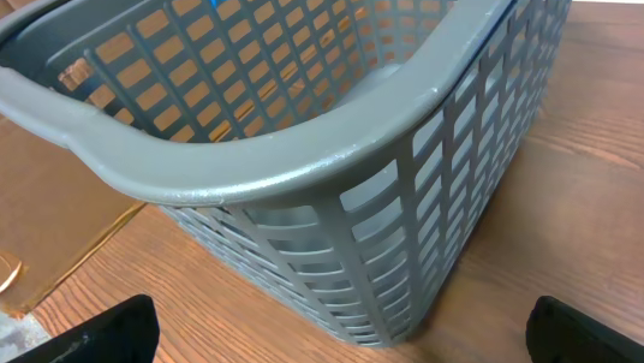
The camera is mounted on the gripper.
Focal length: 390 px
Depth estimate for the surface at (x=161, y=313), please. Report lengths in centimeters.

41.0 cm

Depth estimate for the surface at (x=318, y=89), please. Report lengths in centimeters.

50.1 cm

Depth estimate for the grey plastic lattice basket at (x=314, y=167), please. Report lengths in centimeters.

9.8 cm

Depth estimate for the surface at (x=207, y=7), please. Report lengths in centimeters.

35.8 cm

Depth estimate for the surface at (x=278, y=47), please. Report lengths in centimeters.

42.7 cm

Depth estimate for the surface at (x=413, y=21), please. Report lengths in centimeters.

46.5 cm

